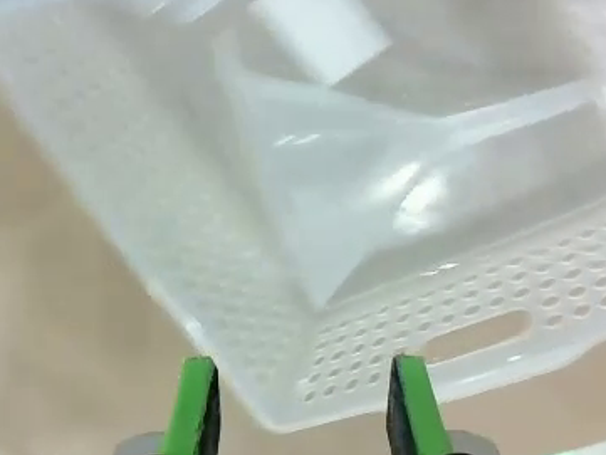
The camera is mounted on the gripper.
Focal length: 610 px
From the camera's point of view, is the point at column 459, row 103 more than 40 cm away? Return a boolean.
False
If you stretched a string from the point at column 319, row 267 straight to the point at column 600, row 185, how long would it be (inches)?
It's about 5.9 in.
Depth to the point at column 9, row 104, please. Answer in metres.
That's 0.321 m.
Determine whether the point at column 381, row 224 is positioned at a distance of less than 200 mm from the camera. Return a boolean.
False
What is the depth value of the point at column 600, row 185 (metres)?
0.262 m.
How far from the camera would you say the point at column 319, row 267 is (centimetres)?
Depth: 32.2 cm.
